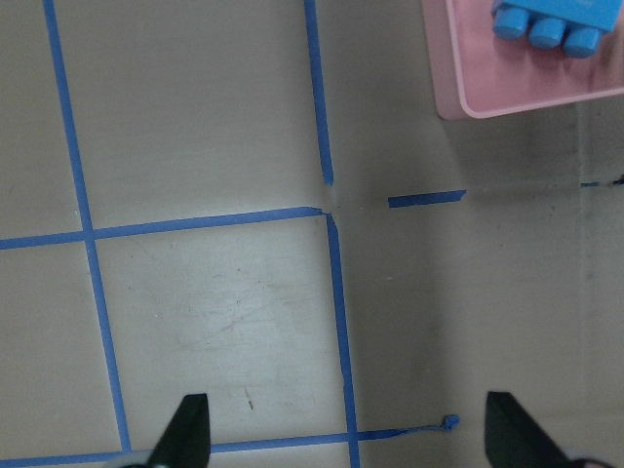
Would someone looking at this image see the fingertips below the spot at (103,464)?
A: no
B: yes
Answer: A: no
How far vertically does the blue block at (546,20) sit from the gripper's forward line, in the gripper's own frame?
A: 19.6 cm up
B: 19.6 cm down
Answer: A: 19.6 cm up
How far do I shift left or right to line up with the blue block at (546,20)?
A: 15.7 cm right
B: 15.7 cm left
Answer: A: 15.7 cm right
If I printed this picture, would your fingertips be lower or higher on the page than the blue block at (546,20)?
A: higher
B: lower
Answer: B: lower
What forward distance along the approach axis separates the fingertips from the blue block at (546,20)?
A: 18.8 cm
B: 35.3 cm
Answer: A: 18.8 cm
